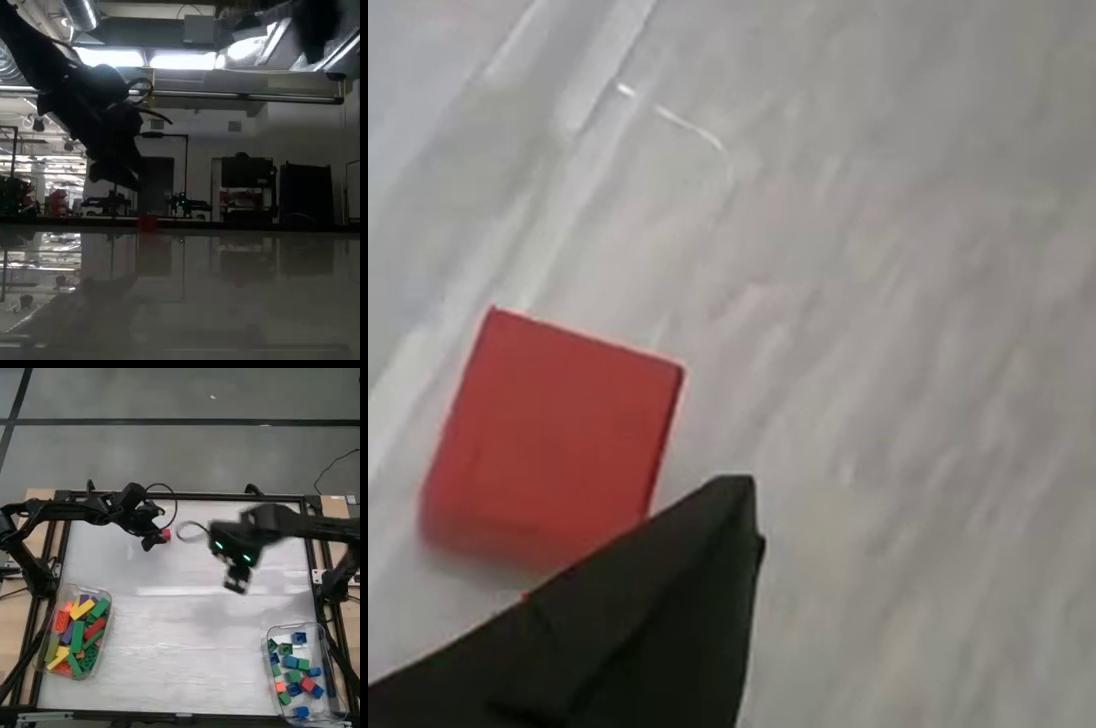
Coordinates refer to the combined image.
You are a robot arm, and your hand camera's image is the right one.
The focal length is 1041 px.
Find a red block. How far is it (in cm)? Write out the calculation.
Location: (559, 431)
Opposite edges: (447, 423), (656, 485)
Size in the image = sqrt((656 - 447)**2 + (485 - 423)**2) = 218 px
Real size ~ 2.9 cm
Depth = focal length * real size / size in the image = 1041 * 2.9 / 218 = 13.8 cm
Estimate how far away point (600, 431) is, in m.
0.145
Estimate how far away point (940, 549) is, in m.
0.193
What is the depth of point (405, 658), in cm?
15.3
